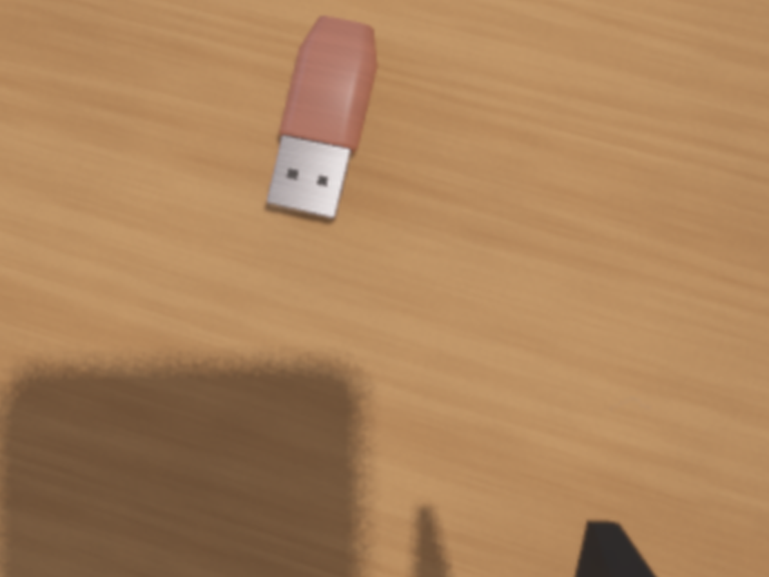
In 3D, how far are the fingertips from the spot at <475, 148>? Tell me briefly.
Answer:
10 cm, roughly.
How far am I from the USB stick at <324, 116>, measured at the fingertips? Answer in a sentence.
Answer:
The fingertips are 10 cm from the USB stick at <324, 116>.
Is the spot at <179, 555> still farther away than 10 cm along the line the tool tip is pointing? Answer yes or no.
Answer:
No
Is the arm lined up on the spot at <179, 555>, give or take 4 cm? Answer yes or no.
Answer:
No
